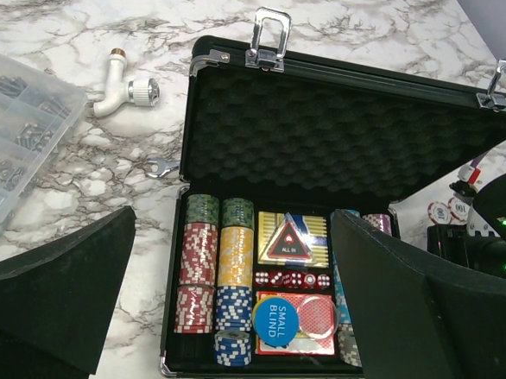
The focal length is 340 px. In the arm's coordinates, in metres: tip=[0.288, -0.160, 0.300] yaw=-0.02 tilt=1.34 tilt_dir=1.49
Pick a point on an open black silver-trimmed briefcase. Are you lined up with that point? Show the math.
Open black silver-trimmed briefcase: at (348, 149)
Where the gripper would land if lowered straight down: (189, 290)
Offset right in the image ~ 0.148 m
Offset up in the image ~ 0.133 m
Image right, in the arm's axes = (cos(yaw), sin(yaw)) = (cos(-0.02), sin(-0.02)) = (1.000, -0.020)
Image up, in the arm's axes = (-sin(yaw), cos(yaw)) = (0.020, 1.000)
Move = offset right * image right + offset up * image up = 0.148 * (1.000, -0.020) + 0.133 * (0.020, 1.000) = (0.151, 0.130) m
Goal = tip + move = (0.288, -0.160) + (0.151, 0.130) = (0.439, -0.030) m
Length of the move = sqrt(0.151**2 + 0.130**2) = 0.199 m
Lined up (within 0.02 m)? 0.199 >= 0.02, so no
